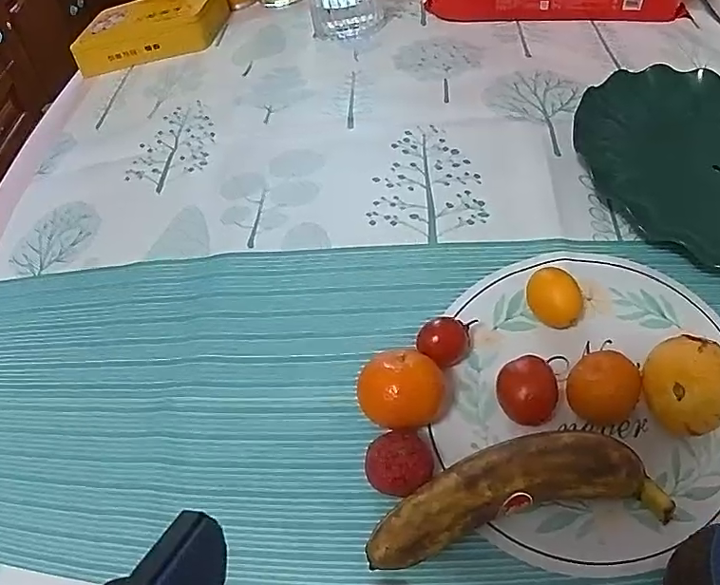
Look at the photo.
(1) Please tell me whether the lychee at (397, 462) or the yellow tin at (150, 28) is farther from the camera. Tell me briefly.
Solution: the yellow tin
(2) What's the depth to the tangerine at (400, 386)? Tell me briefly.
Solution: Maybe 11.2 inches.
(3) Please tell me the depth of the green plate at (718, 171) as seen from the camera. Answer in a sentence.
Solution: I'd estimate 15.3 inches.
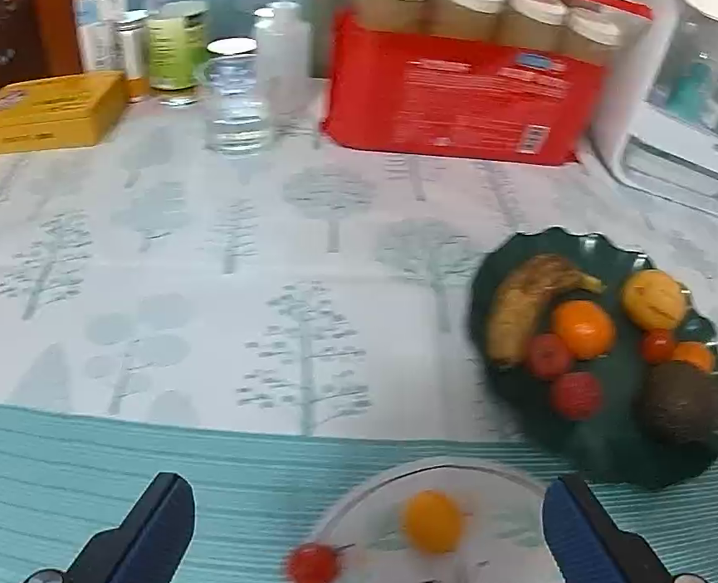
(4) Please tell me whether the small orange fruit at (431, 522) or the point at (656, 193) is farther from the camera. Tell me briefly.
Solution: the point at (656, 193)
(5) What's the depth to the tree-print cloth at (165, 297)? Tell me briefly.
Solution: Maybe 14.4 inches.
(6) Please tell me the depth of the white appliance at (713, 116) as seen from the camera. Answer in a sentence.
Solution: I'd estimate 18.1 inches.
